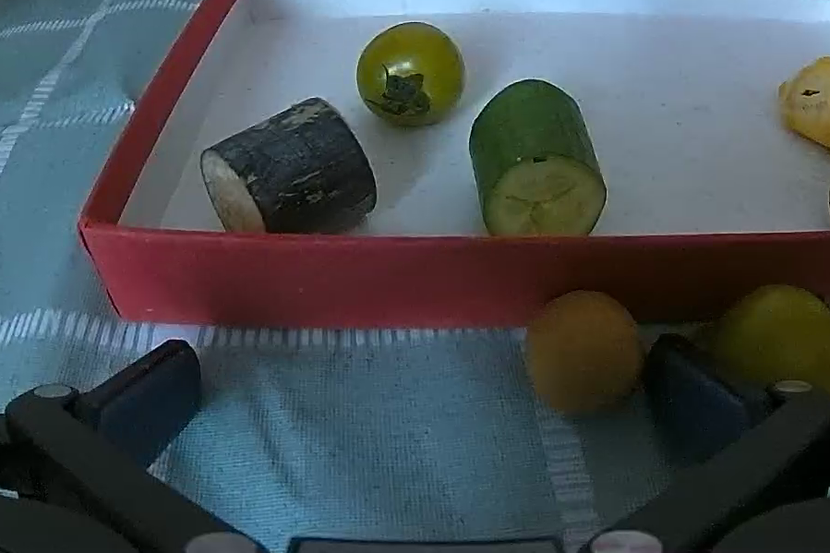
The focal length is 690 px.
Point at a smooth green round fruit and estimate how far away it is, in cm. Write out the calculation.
Position in the image: (409, 73)
Edges: (356, 73), (463, 73)
Apparent size = 463 − 356 = 107 px
True size ≈ 3.4 cm
Depth = focal length × true size / apparent size = 690 × 3.4 / 107 = 21.9 cm
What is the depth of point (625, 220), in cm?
19.7
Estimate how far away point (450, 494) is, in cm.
13.3
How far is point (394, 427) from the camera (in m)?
0.146
